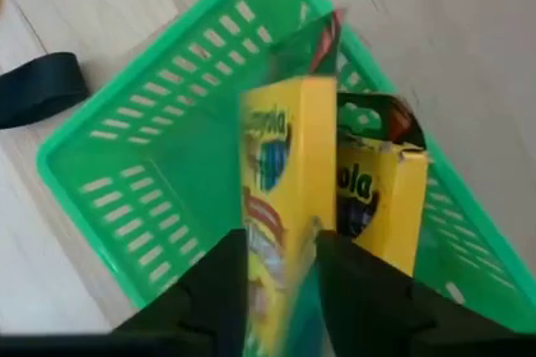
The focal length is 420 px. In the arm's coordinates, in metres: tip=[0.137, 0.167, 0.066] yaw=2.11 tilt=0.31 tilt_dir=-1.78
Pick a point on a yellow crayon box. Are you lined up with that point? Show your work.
Yellow crayon box: at (280, 168)
Where the gripper would land: (287, 248)
Gap right in the picture ≈ -0.003 m
Gap up in the picture ≈ 0.020 m
Picture right, in the arm's axes = (cos(yaw), sin(yaw)) = (cos(2.11), sin(2.11)) = (-0.513, 0.858)
Picture up, in the arm's axes = (-sin(yaw), cos(yaw)) = (-0.858, -0.513)
Move = gap right × picture right + gap up × picture up = -0.003 × (-0.513, 0.858) + 0.020 × (-0.858, -0.513) = (-0.016, -0.013) m
New position = tip + move = (0.137, 0.167) + (-0.016, -0.013) = (0.121, 0.154) m
Distance to move = √((-0.016)² + (-0.013)²) = 0.021 m
Lined up (within 0.02 m)? 0.021 ≥ 0.02, so no
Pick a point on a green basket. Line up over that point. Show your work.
Green basket: at (161, 116)
Where the gripper would land: (287, 248)
Gap right in the picture ≈ -0.062 m
Gap up in the picture ≈ 0.033 m
Picture right, in the arm's axes = (cos(yaw), sin(yaw)) = (cos(2.11), sin(2.11)) = (-0.513, 0.858)
Picture up, in the arm's axes = (-sin(yaw), cos(yaw)) = (-0.858, -0.513)
Move = gap right × picture right + gap up × picture up = -0.062 × (-0.513, 0.858) + 0.033 × (-0.858, -0.513) = (0.003, -0.070) m
New position = tip + move = (0.137, 0.167) + (0.003, -0.070) = (0.140, 0.097) m
Distance to move = √(0.003² + (-0.070)²) = 0.070 m
Lined up to begin with (within 0.02 m)? 0.070 ≥ 0.02, so no
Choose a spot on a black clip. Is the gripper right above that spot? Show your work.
Black clip: at (31, 88)
Where the gripper would land: (287, 248)
Gap right in the picture ≈ -0.126 m
Gap up in the picture ≈ 0.046 m
Picture right, in the arm's axes = (cos(yaw), sin(yaw)) = (cos(2.11), sin(2.11)) = (-0.513, 0.858)
Picture up, in the arm's axes = (-sin(yaw), cos(yaw)) = (-0.858, -0.513)
Move = gap right × picture right + gap up × picture up = -0.126 × (-0.513, 0.858) + 0.046 × (-0.858, -0.513) = (0.025, -0.132) m
New position = tip + move = (0.137, 0.167) + (0.025, -0.132) = (0.162, 0.035) m
Distance to move = √(0.025² + (-0.132)²) = 0.134 m
Lined up (within 0.02 m)? 0.134 ≥ 0.02, so no
